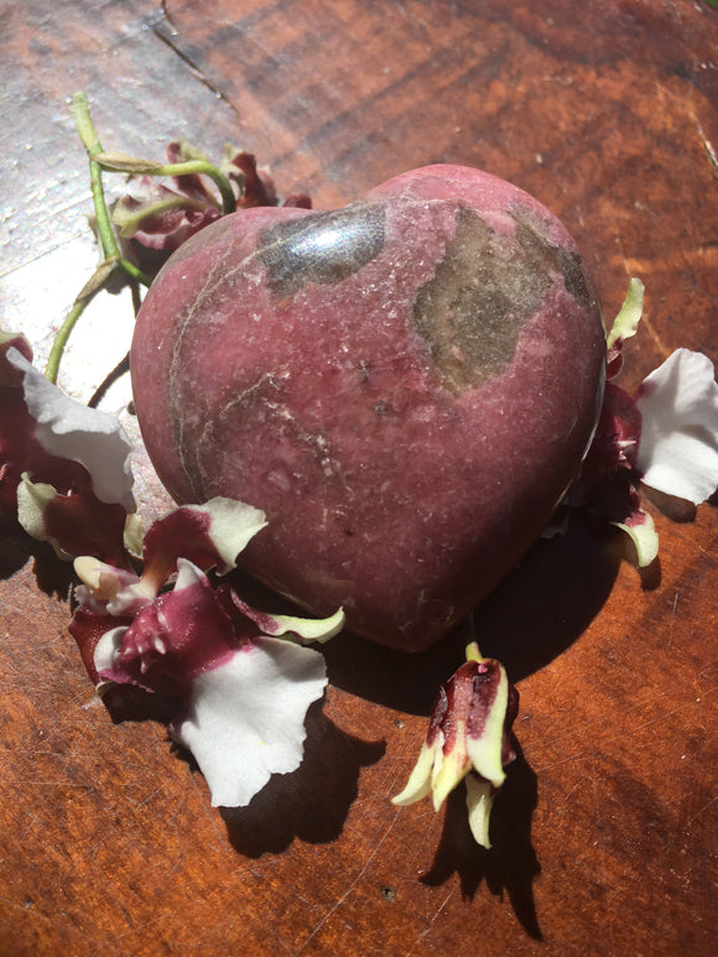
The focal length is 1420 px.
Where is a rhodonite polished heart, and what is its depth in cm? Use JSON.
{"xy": [376, 389], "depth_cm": 20.8}
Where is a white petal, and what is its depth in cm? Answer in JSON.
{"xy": [251, 717], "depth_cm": 21.2}
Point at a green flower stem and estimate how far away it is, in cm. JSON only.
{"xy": [104, 239], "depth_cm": 24.2}
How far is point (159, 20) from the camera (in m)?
0.27
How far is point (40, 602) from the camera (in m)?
0.23
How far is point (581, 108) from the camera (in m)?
0.27
